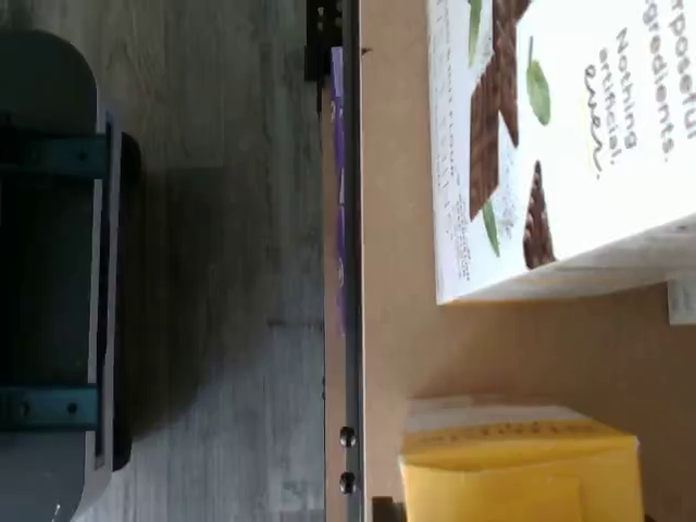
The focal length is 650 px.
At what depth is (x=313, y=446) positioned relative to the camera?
95.6 centimetres

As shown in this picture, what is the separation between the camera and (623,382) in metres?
0.261

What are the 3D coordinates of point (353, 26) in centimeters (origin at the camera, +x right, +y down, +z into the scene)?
(-0.1, -10.7, 28.7)

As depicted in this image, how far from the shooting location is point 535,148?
0.139 metres

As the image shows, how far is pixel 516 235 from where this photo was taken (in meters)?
0.155

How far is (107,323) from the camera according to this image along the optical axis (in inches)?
26.99

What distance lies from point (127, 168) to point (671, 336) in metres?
0.723

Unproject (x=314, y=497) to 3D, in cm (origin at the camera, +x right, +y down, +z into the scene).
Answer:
(-6.1, 32.3, 94.7)

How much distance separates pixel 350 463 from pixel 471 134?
17.4 centimetres

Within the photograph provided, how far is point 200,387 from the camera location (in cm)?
95.8

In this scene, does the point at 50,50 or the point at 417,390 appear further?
the point at 50,50

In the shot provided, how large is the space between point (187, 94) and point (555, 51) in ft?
3.166

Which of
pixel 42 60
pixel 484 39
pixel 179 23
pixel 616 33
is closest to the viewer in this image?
pixel 616 33

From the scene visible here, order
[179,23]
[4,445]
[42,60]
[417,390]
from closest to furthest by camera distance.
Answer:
1. [417,390]
2. [4,445]
3. [42,60]
4. [179,23]

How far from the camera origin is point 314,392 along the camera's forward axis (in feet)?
3.171

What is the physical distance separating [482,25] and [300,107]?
0.877 meters

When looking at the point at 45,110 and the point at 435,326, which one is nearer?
the point at 435,326

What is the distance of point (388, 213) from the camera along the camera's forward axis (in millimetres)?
265

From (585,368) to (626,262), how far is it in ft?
0.443

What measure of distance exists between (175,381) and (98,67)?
0.491 m

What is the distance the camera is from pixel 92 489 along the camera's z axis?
64.5 centimetres

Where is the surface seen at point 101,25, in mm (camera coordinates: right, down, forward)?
(-394, -381, 1018)

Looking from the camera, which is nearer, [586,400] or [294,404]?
[586,400]
